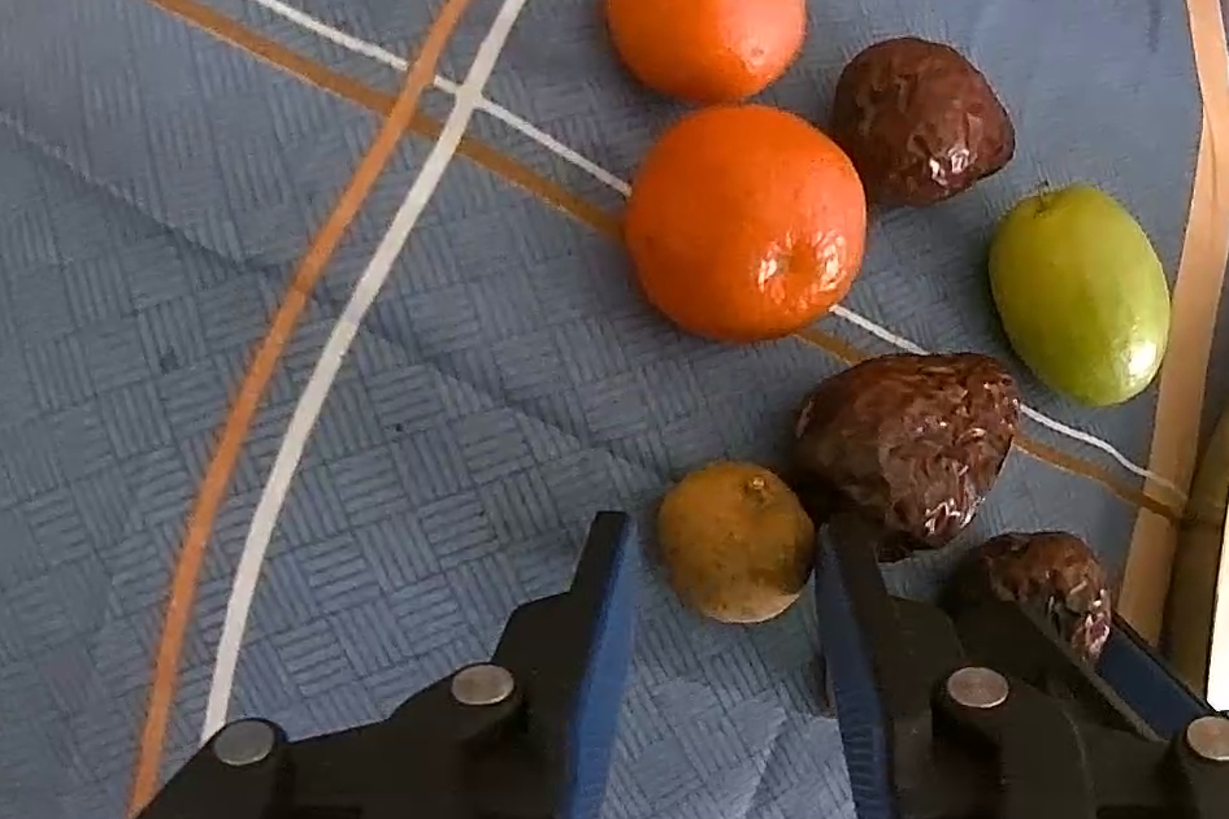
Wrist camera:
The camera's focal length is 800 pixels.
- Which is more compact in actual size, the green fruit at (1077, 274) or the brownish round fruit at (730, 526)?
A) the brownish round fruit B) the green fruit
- A
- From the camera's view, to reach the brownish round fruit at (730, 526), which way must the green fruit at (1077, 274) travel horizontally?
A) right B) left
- B
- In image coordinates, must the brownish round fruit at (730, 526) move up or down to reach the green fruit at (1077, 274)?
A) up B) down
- A
